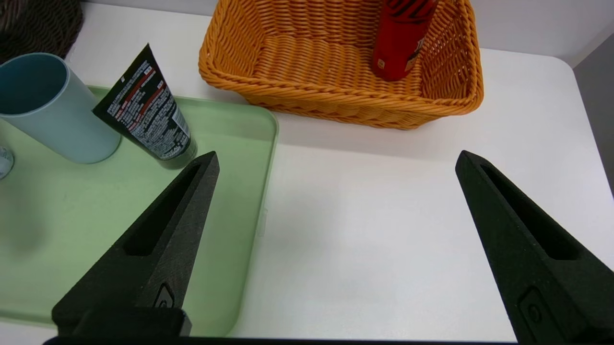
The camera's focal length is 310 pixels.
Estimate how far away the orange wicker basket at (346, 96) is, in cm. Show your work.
Actual size: about 29.8 cm
Edges: (198, 64), (481, 64)
Size in pixels = 481 - 198 = 283 px
Distance = focal length * actual size / size in pixels = 310 * 29.8 / 283 = 32.6 cm
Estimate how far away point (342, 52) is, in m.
0.435
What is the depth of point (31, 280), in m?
0.303
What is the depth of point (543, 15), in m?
0.408
